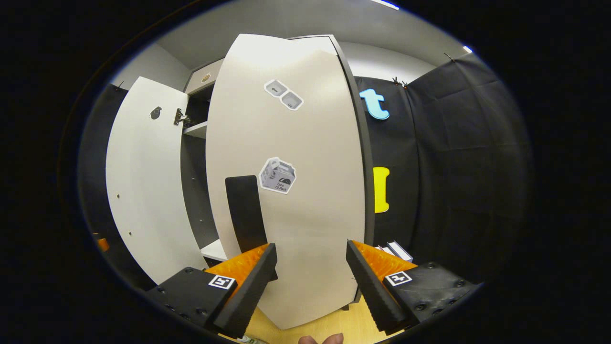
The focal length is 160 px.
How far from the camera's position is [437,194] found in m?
0.722

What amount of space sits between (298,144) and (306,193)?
0.102 m

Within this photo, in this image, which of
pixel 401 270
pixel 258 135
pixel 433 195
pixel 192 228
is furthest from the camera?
pixel 433 195

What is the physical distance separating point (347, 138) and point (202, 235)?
1.786 feet

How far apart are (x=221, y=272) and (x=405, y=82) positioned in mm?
1688

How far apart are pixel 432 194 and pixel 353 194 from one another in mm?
908

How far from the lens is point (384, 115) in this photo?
2.890ft

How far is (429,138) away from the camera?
0.758m

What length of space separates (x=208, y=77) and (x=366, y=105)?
37.06 inches

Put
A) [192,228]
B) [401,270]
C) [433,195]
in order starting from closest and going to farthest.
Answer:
[401,270] < [192,228] < [433,195]

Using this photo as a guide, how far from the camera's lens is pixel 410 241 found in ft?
2.949

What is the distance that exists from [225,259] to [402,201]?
1059mm

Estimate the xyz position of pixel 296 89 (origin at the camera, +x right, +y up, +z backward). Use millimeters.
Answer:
(-21, 202, -268)

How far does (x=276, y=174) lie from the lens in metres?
0.270

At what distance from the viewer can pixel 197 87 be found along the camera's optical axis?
318 millimetres

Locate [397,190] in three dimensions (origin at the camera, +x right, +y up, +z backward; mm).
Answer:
(611, -114, -891)

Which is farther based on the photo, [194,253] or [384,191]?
[384,191]

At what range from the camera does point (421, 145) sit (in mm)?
850

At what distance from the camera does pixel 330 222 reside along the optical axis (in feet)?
0.898

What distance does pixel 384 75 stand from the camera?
3.067 feet

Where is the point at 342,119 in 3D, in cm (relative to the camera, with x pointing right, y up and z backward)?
(7.0, 12.4, -27.1)

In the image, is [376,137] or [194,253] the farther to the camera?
[376,137]

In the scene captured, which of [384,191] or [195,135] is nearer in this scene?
[195,135]
